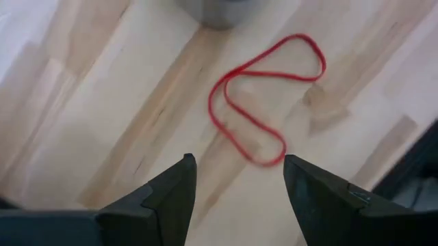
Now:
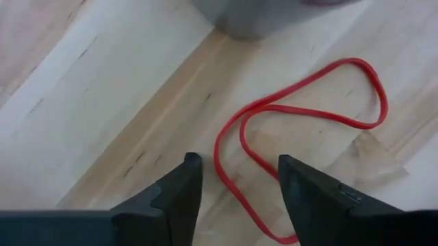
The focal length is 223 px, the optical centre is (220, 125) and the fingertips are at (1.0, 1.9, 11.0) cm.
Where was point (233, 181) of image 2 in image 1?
[223, 126]
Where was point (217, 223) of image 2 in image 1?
[216, 154]
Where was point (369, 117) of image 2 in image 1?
[315, 73]
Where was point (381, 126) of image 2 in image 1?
[325, 80]
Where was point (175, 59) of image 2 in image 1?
[178, 47]
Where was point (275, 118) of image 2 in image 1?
[247, 80]
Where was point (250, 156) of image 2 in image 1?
[233, 107]
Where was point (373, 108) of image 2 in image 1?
[317, 68]
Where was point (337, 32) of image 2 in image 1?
[285, 18]
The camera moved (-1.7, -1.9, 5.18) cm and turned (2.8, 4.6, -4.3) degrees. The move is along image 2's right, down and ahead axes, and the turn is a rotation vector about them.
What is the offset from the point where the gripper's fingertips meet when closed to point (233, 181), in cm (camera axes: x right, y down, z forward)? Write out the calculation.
Match in image 1: (223, 126)
Lens distortion: small
Corrected for the turn = (223, 126) rotated by (-2.8, -4.6, 4.3) degrees = (205, 136)
Parallax in y = 136 - 181 = -45 px
Pixels from centre = 136 - 125 = 11 px
Depth = (focal length * move down - pixels from centre * move ahead) / parallax = (223 * (-1.9) - 11 * 5.18) / (-45) = (-423.7 - 56.98) / (-45) = -480.68 / (-45) = 10.7 cm
Right of the camera = (x - centre x) * depth / focal length = (233 - 220) * 10.7 / 223 = 0.6 cm
Down from the camera = (y - centre y) * depth / focal length = (181 - 125) * 10.7 / 223 = 2.7 cm
Offset = (right, down, depth) - fingertips = (0.6, 2.7, 10.7) - (1.0, 1.9, 11.0) = (-0.4, 0.8, -0.3) cm
Between the fingers? yes
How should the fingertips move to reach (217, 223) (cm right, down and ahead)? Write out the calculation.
Match in image 1: (216, 154)
Lens distortion: small
Corrected for the turn = (216, 154) rotated by (-2.8, -4.6, 4.3) degrees = (195, 164)
Parallax in y = 164 - 223 = -59 px
Pixels from centre = 164 - 125 = 39 px
Depth = (focal length * move down - pixels from centre * move ahead) / parallax = (223 * (-1.9) - 39 * 5.18) / (-59) = (-423.7 - 202.02) / (-59) = -625.72 / (-59) = 10.6 cm
Right of the camera = (x - centre x) * depth / focal length = (217 - 220) * 10.6 / 223 = -0.1 cm
Down from the camera = (y - centre y) * depth / focal length = (223 - 125) * 10.6 / 223 = 4.7 cm
Offset = (right, down, depth) - fingertips = (-0.1, 4.7, 10.6) - (1.0, 1.9, 11.0) = (-1.1, 2.8, -0.4) cm
Between the fingers? no
